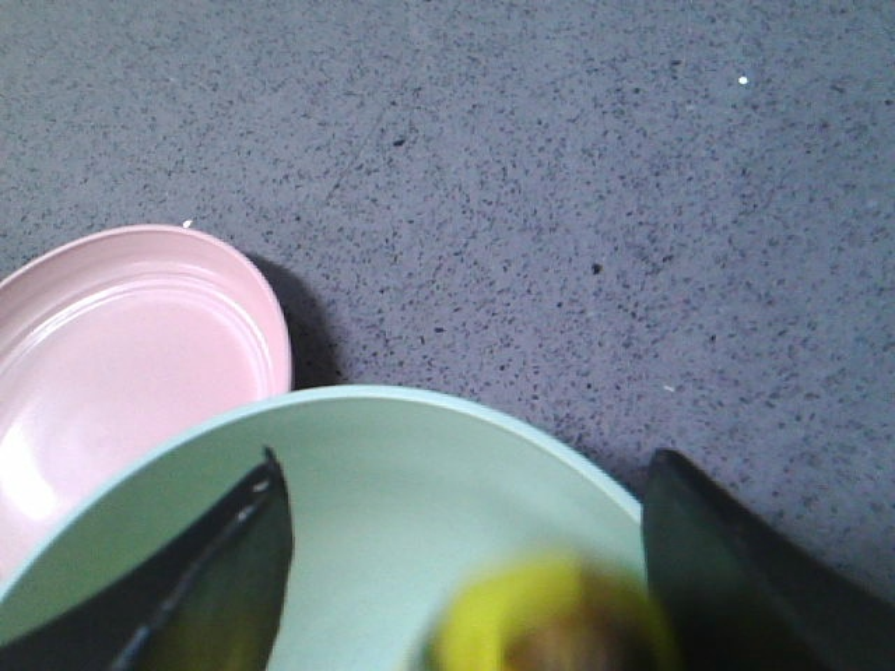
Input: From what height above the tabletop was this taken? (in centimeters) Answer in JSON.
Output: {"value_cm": 24.4}
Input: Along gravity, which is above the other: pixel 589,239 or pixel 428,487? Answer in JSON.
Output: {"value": "pixel 428,487"}
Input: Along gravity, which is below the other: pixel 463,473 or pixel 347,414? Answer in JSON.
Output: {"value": "pixel 463,473"}
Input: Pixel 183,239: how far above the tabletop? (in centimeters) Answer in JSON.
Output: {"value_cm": 2.4}
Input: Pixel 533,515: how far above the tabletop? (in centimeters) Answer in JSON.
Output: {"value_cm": 6.3}
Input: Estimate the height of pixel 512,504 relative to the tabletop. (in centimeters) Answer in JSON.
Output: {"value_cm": 6.2}
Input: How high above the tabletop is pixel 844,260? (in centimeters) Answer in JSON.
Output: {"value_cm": 0.0}
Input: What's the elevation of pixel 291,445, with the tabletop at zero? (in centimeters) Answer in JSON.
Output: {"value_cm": 8.1}
